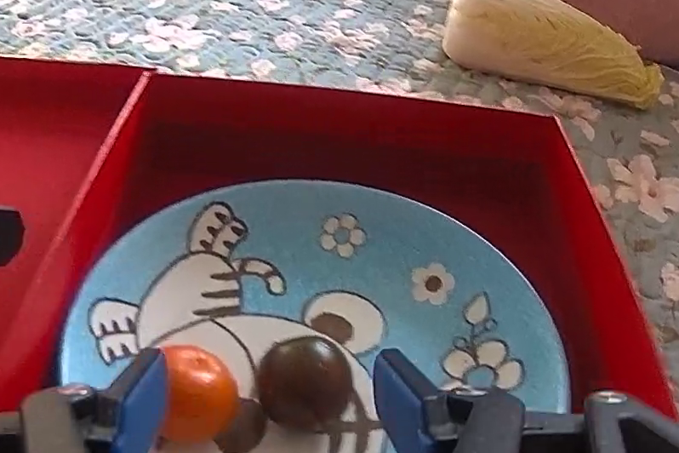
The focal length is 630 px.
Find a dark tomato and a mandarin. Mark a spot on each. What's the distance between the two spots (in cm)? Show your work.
Dark tomato: at (308, 380), depth ≈ 22.7 cm
Mandarin: at (202, 392), depth ≈ 22.0 cm
Difference across the image ≈ 3.9 cm
Depth difference = 22.7 − 22.0 = 0.7 cm
Distance = √(difference across the image² + depth difference²) = √(3.9² + 0.7²) = 4.0 cm
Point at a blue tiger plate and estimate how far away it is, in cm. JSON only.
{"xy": [431, 231], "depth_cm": 30.6}
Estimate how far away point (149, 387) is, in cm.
11.8
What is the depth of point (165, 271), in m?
0.29
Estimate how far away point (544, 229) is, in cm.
32.2
